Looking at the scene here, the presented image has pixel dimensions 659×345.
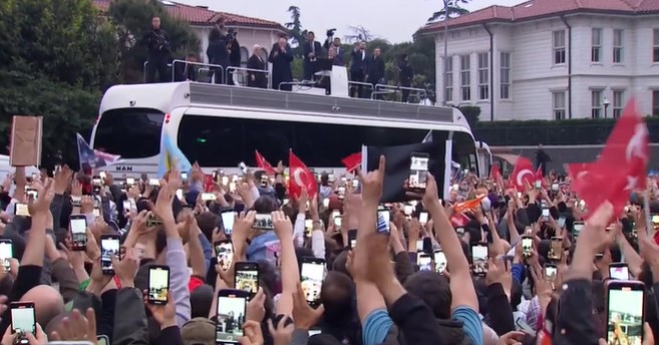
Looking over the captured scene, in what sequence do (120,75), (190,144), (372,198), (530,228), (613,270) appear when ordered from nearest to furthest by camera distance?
(372,198) → (613,270) → (530,228) → (190,144) → (120,75)

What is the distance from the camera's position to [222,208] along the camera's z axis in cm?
1019

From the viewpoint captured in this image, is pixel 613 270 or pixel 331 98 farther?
pixel 331 98

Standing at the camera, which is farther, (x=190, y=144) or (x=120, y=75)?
(x=120, y=75)

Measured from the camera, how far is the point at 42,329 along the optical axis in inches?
188

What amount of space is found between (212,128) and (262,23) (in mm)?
36529

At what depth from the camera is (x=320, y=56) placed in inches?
997

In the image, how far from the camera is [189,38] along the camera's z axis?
42656mm

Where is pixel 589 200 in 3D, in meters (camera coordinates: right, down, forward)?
(1.10, 0.12, 4.41)

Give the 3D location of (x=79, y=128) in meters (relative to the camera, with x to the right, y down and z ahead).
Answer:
(-6.79, -1.19, 28.42)

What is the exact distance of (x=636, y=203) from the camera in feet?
42.0

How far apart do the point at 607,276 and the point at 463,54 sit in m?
51.9

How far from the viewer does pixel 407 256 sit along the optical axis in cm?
633

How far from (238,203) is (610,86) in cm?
4558

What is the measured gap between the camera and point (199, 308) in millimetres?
5535

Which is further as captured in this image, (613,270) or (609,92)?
(609,92)

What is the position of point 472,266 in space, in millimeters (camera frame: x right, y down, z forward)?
(1022, 668, 7445)

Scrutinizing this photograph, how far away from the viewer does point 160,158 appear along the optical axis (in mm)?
16500

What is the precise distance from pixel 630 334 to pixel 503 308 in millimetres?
1626

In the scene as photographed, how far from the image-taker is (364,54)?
27.1 m

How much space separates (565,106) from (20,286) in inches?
2004

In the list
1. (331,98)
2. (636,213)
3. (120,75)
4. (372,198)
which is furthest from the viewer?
(120,75)

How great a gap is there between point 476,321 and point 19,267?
8.55 ft
